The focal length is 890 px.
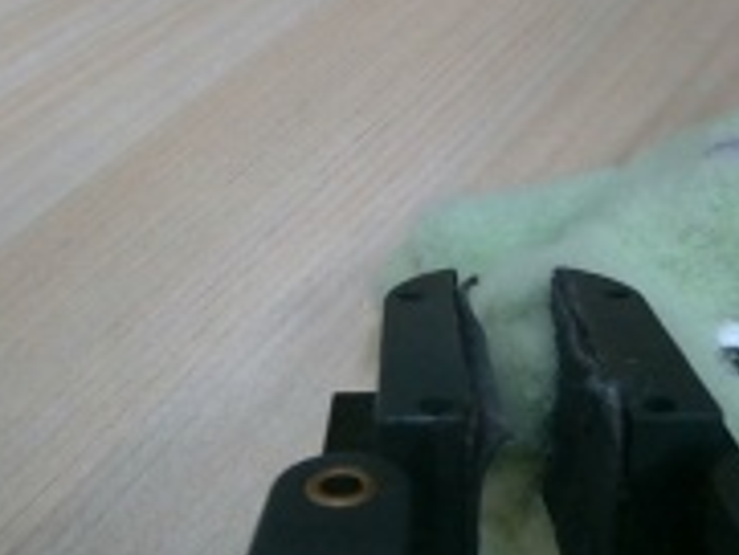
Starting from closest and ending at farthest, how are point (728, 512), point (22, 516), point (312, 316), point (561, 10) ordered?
point (728, 512)
point (22, 516)
point (312, 316)
point (561, 10)

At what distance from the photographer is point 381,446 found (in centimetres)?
7.6

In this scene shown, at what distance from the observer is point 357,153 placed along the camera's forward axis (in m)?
0.180

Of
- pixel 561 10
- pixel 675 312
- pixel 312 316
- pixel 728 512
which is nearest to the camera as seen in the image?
pixel 728 512

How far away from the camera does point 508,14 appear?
206mm

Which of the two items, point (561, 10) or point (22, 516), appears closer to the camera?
point (22, 516)

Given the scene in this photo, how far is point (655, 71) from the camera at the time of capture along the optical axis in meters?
0.200

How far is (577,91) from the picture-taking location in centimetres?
19.4

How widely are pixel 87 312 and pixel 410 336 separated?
0.279 ft

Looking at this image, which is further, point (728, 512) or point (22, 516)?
point (22, 516)

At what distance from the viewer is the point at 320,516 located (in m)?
0.067

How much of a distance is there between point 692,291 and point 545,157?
0.092m

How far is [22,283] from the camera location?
0.159m

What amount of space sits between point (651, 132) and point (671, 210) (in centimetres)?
9.7

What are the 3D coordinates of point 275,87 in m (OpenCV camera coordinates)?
(-0.019, -0.040, 0.188)

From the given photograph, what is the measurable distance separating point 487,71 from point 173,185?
7.3cm

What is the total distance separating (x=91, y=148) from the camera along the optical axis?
176 mm

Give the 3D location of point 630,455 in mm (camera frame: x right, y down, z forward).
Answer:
(22, 15, 73)

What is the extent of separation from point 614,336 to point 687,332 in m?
0.014

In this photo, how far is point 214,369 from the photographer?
0.154 m

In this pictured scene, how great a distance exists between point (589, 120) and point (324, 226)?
65mm

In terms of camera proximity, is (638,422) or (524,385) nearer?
(638,422)

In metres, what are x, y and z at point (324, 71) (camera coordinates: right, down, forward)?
(-0.009, -0.044, 0.191)
